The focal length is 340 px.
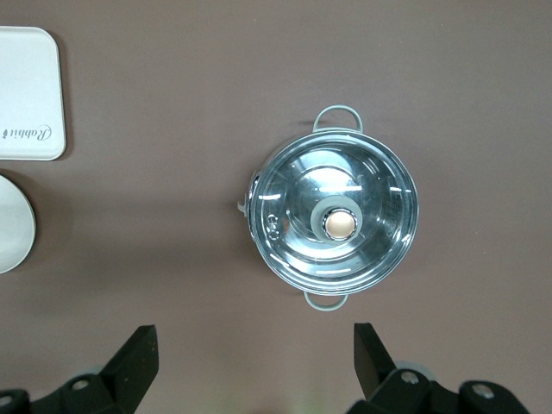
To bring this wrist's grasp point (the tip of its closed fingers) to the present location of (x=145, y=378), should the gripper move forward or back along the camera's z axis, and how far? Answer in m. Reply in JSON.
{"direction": "back", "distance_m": 0.028}

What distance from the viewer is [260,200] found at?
0.502 meters

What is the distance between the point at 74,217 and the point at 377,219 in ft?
1.802

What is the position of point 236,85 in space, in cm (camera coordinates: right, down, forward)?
(-7.2, -21.3, 57.9)

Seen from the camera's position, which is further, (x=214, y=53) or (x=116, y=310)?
(x=116, y=310)

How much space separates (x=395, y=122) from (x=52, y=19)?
61.5 cm

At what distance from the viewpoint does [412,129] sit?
0.587 meters

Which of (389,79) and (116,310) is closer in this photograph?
(389,79)

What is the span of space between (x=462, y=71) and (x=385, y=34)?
14.9 cm

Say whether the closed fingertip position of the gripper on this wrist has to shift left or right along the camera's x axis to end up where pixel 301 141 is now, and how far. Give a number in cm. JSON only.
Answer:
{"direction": "right", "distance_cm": 4.3}

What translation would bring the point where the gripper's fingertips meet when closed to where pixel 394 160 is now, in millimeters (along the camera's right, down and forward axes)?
(181, -129, 322)

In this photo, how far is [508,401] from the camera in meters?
0.091

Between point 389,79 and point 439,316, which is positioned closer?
point 389,79

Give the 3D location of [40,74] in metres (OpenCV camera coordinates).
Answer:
(-0.412, -0.232, 0.574)

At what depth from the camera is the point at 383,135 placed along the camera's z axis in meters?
0.590

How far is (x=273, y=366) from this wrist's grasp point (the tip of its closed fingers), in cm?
56.3

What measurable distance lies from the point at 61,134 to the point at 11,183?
0.425ft

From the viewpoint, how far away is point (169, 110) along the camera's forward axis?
0.587 metres

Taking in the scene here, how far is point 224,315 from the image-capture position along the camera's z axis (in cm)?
64.9

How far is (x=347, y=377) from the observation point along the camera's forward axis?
2.190ft

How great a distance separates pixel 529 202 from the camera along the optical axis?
1.990ft

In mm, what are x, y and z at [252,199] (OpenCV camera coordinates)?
(-38, -13, 495)

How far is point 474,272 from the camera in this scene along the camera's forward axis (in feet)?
2.067

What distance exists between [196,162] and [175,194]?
71 millimetres

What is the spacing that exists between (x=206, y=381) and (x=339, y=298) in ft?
1.044

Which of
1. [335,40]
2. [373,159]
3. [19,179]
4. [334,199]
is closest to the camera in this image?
[334,199]

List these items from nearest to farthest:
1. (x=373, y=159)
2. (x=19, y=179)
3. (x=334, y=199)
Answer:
1. (x=334, y=199)
2. (x=373, y=159)
3. (x=19, y=179)
